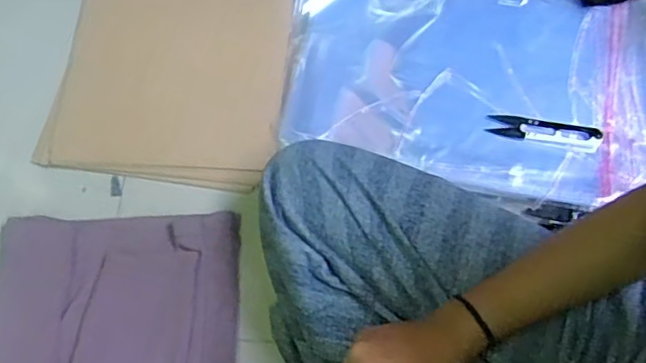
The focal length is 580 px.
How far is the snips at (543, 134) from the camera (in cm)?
63.1
